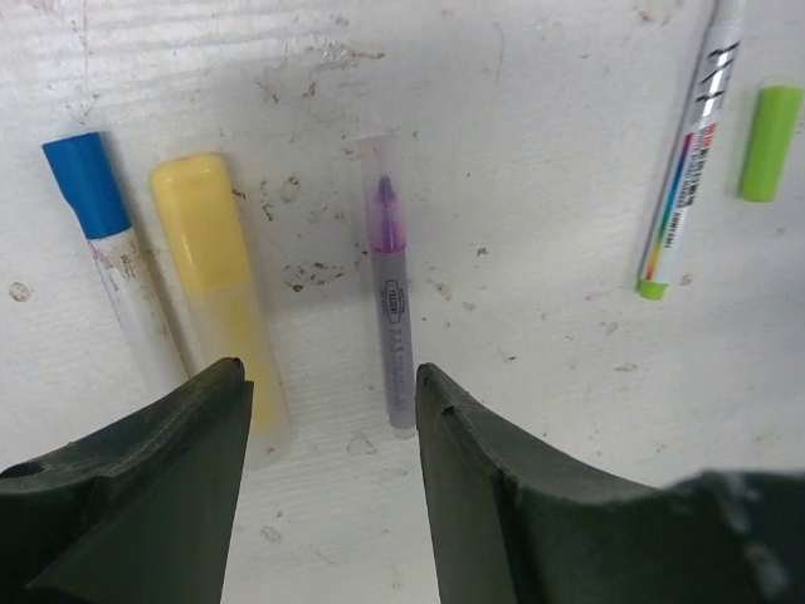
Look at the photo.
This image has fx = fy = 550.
1. To guide a person at the camera from the yellow cap seen at 189,179 to the green cap seen at 779,97, do I say go left or right?
right
2. If this photo were flipped vertically, which side of the green cap seen at 779,97 would the yellow cap seen at 189,179 appear on, right or left?
left
